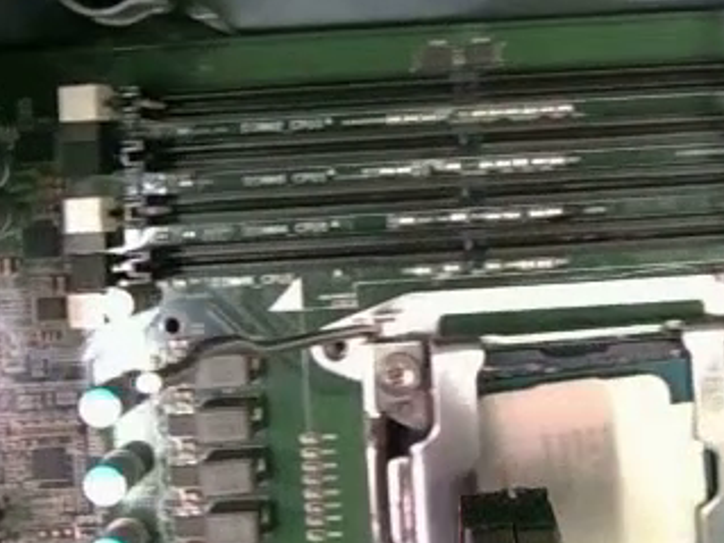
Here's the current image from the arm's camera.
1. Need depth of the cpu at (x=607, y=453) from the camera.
6.8 in
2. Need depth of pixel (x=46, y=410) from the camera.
7.4 in
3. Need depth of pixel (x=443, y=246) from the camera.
7.0 in
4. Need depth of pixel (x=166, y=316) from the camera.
7.3 in
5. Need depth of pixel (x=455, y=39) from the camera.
6.8 in
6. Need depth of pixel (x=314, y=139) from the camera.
7.0 in
